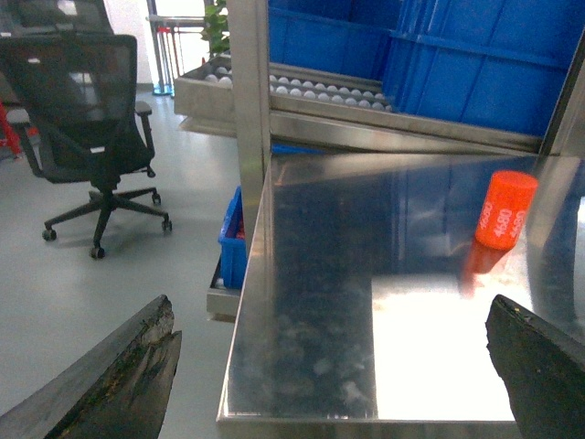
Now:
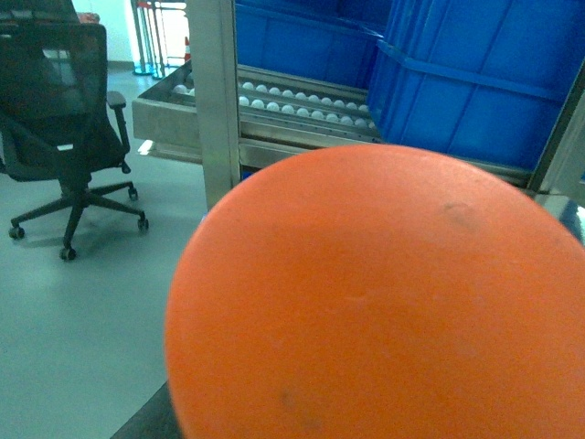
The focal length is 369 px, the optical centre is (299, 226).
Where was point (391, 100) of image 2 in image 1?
[406, 76]
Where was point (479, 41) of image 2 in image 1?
[486, 16]
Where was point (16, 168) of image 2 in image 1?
[53, 171]
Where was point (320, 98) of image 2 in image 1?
[338, 88]
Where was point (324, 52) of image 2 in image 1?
[340, 48]
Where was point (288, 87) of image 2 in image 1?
[307, 80]
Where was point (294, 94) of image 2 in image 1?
[314, 85]
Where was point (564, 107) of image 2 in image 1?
[569, 71]
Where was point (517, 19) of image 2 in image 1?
out of view
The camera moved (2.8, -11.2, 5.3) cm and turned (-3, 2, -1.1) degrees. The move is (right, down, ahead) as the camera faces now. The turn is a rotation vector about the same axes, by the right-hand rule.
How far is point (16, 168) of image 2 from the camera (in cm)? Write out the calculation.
Same point in image 1: (53, 171)
Lens distortion: small
Corrected for the turn = (53, 171) rotated by (3, -2, 1.1) degrees = (33, 144)
Parallax in y = 144 - 168 = -24 px
Pixels from centre = 144 - 226 = -82 px
Depth = (focal length × move down - pixels from centre × move ahead) / parallax = (369 × (-11.2) - (-82) × 5.3) / (-24) = (-4132.8 - (-434.6)) / (-24) = -3698.2 / (-24) = 154.1 cm
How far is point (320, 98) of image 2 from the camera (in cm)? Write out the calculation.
Same point in image 1: (338, 88)
Lens distortion: small
Corrected for the turn = (338, 88) rotated by (3, -2, 1.1) degrees = (329, 67)
Parallax in y = 67 - 98 = -31 px
Pixels from centre = 67 - 226 = -159 px
Depth = (focal length × move down - pixels from centre × move ahead) / parallax = (369 × (-11.2) - (-159) × 5.3) / (-31) = (-4132.8 - (-842.7)) / (-31) = -3290.1 / (-31) = 106.1 cm
